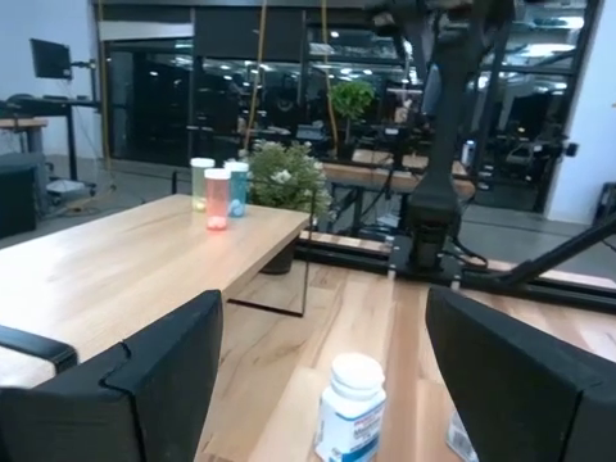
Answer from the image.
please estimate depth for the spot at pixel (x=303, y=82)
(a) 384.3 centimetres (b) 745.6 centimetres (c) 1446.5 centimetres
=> a
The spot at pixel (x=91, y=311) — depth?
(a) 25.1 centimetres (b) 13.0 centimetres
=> a
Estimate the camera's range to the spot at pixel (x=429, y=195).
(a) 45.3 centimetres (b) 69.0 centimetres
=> b
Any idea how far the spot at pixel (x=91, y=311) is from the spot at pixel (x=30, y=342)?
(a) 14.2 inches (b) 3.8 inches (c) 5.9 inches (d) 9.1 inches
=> b
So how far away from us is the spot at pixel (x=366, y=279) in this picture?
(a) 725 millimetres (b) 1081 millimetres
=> a
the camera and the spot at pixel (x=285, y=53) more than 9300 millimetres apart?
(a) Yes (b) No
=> b
